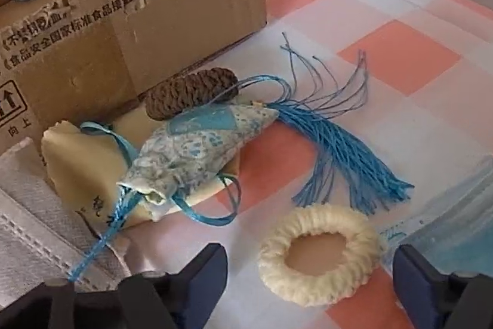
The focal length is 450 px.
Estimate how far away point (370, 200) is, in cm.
19.0
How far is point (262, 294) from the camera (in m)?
0.161
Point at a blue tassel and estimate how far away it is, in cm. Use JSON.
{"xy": [347, 159], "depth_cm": 20.5}
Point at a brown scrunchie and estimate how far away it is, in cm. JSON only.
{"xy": [191, 94], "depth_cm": 20.0}
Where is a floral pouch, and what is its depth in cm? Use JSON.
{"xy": [197, 153], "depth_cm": 17.4}
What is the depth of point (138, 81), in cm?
22.9
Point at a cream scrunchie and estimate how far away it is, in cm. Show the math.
Pixel: (321, 255)
Edge pixels: (286, 300), (353, 209)
Size in the image = sqrt((353 - 286)^2 + (300 - 209)^2) = 113 px
Actual size ≈ 4.3 cm
Depth = focal length * actual size / size in the image = 450 * 4.3 / 113 = 17.1 cm
